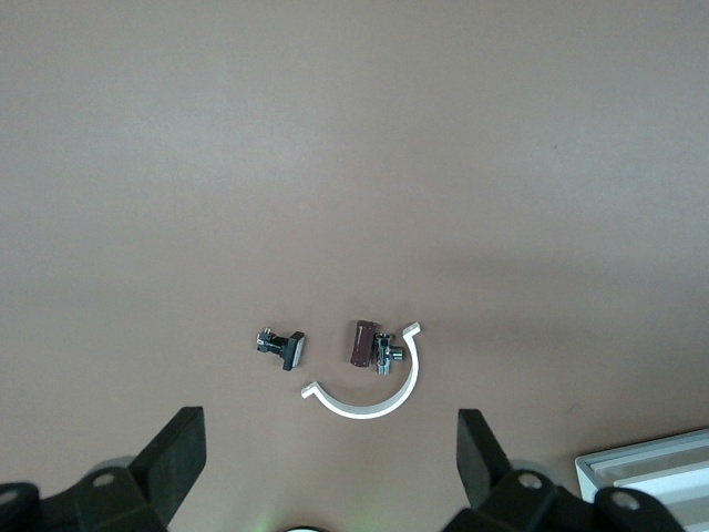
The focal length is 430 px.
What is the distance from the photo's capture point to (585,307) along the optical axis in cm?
61.3

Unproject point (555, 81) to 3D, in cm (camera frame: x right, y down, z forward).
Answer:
(25.9, -24.8, 55.9)

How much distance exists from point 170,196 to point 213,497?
1.546ft

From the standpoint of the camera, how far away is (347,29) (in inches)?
21.78

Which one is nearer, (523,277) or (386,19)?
(386,19)

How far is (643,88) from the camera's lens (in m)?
0.559

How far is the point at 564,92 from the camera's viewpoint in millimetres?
562

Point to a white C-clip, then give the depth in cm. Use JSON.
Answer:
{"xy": [365, 411], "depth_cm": 63.7}

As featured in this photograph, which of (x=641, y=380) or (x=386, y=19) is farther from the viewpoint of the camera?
(x=641, y=380)

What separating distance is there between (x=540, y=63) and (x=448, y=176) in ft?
0.607

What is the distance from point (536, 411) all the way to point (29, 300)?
771 mm

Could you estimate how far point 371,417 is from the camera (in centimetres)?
63.2

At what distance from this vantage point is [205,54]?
0.562 metres

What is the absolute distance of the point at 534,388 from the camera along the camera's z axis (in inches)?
25.03

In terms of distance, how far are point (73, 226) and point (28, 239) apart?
71 millimetres

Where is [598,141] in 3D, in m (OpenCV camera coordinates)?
(0.323, -0.174, 0.572)

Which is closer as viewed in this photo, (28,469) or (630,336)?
(630,336)

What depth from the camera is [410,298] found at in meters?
0.615
